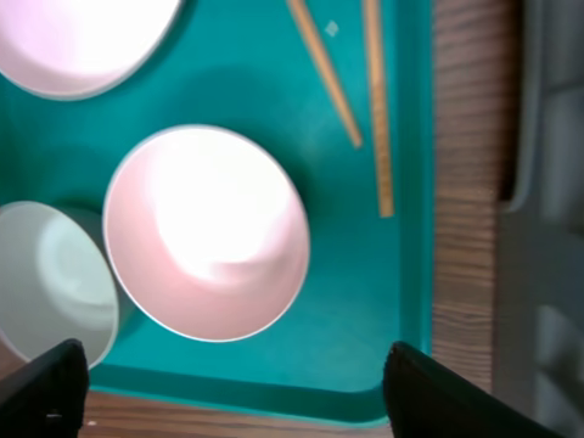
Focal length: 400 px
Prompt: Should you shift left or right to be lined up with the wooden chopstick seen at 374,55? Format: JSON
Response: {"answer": "right"}

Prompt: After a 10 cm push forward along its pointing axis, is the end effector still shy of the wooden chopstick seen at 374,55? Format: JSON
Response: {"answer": true}

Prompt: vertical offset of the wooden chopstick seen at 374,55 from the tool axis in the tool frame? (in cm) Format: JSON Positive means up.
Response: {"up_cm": 6.3}

